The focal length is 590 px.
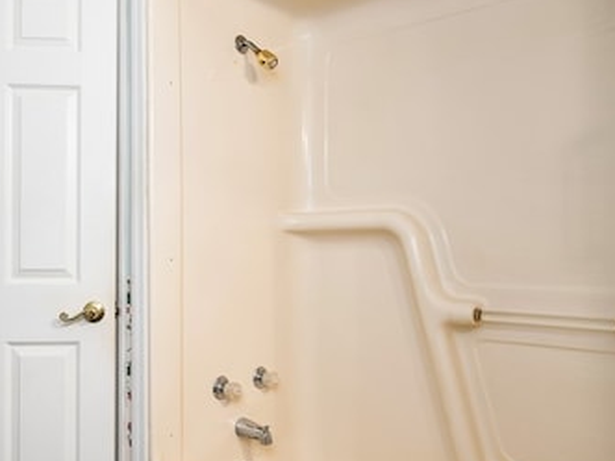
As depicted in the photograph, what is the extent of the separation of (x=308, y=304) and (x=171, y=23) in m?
1.06

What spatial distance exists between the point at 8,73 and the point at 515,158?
1507mm

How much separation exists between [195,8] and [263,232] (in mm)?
761

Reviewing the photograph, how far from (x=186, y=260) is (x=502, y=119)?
3.43ft

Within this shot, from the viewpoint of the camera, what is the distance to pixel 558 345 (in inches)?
68.4

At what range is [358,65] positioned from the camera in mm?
2117

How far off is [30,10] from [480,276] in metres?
1.56

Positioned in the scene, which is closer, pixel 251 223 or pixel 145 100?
pixel 145 100

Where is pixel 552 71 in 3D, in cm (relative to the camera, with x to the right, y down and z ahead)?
(70, -45, 178)

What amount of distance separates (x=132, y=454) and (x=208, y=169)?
2.93ft

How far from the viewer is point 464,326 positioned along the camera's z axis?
1.85 meters

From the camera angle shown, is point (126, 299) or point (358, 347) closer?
point (126, 299)

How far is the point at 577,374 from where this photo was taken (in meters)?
1.71

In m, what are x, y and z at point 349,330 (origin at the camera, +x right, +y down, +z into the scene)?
(0.14, 0.36, 2.09)

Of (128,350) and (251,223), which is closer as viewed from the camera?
(128,350)

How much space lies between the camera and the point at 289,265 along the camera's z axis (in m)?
2.18

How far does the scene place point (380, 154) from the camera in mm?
2065

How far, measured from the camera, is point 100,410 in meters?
1.70

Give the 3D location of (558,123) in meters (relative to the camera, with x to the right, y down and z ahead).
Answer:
(0.71, -0.30, 1.77)

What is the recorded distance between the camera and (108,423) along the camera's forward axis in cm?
170

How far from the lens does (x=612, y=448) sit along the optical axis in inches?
65.2
